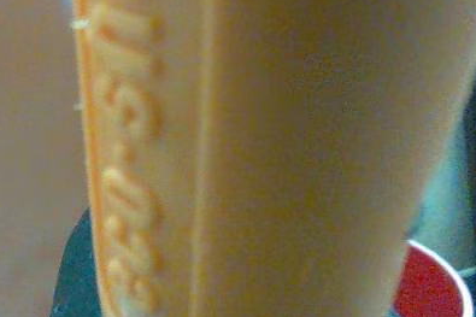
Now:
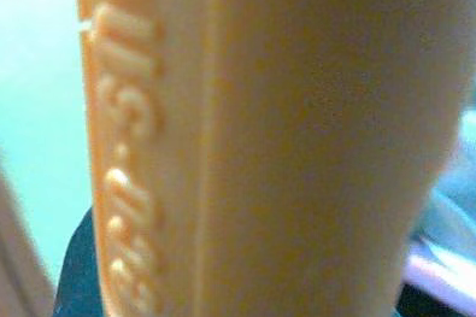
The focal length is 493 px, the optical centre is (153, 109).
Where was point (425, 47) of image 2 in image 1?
moved
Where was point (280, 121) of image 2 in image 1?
moved
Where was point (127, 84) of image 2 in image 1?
moved
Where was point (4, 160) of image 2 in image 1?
hidden
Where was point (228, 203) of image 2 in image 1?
moved
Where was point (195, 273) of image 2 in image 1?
moved
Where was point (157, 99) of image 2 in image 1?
moved
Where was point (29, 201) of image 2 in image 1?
hidden
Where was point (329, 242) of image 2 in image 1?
moved
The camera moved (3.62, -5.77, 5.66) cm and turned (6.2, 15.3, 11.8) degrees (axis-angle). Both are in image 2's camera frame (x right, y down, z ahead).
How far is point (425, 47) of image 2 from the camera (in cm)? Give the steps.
In image 1: it moved, so can't triangulate
Depth by eye: about 4.6 cm
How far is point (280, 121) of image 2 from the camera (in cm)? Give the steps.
In image 1: it moved, so can't triangulate
Depth by eye: about 4.8 cm
